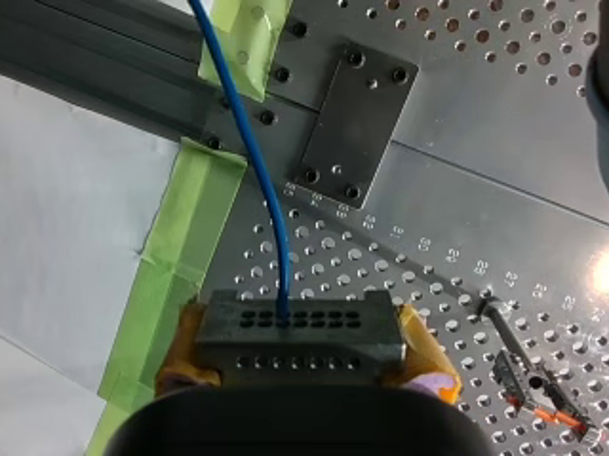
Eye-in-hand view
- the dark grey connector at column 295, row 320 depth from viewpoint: 0.122 metres.
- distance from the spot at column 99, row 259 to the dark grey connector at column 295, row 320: 0.345 metres.
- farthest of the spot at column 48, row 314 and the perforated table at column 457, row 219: The spot at column 48, row 314.
